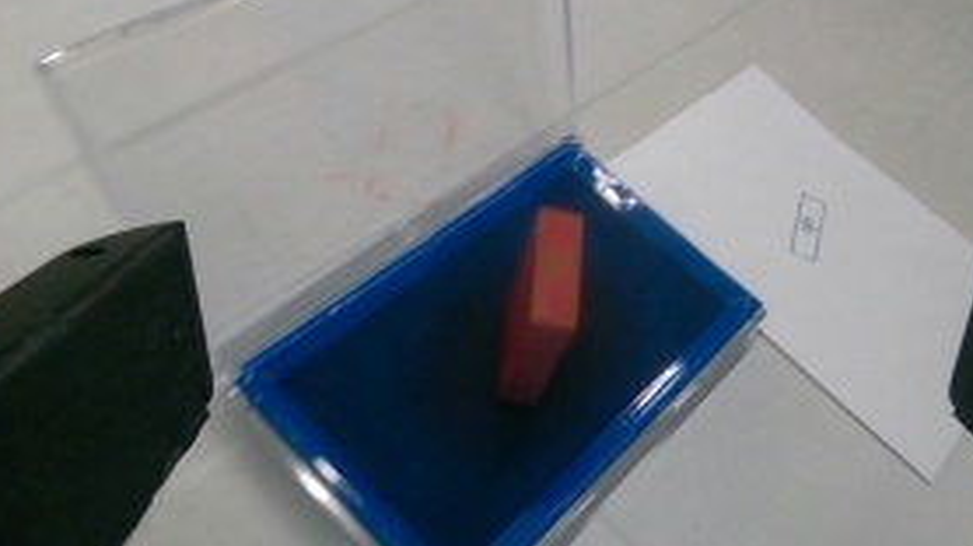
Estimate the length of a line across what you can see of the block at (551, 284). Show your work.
Actual span ≈ 5.1 cm
Opposite edges: (522, 404), (570, 211)
Apparent span = √((570 − 522)² + (404 − 211)²) = 199 px
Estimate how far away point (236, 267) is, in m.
0.204
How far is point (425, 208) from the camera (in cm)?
24.4
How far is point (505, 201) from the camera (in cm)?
23.2
